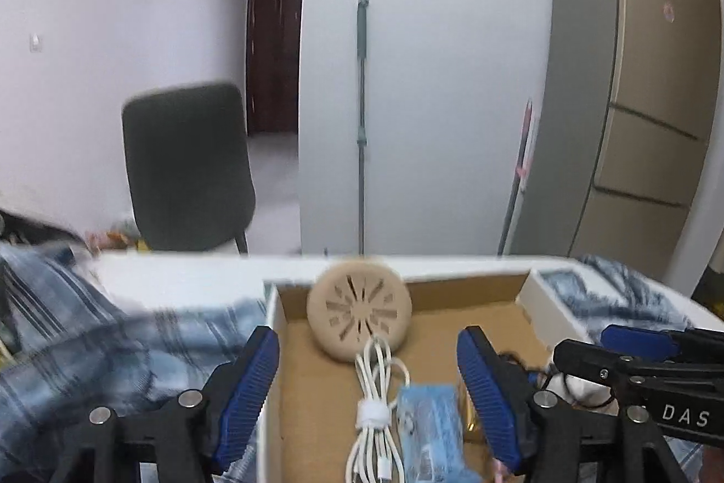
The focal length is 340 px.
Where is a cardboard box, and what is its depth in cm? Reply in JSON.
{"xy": [480, 299], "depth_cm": 30.8}
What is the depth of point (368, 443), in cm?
18.0
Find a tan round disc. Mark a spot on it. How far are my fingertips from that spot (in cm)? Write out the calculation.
Where the fingertips would meet: pixel (369, 331), depth ≈ 13.1 cm
Tan round disc: pixel (360, 315), depth ≈ 25.6 cm
Forward = object depth − fingertip depth = 25.6 − 13.1 = 12.5 cm
Right of the fingertips ≈ -0.7 cm
Down from the fingertips ≈ 2.1 cm
Total distance = √(forward² + right² + down²) = √(12.5² + (-0.7)² + 2.1²) = 12.7 cm
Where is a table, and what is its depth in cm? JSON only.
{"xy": [178, 274], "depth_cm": 34.1}
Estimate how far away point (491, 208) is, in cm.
139.2
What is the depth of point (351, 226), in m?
1.46
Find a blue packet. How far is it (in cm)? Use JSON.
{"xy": [433, 439], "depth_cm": 17.0}
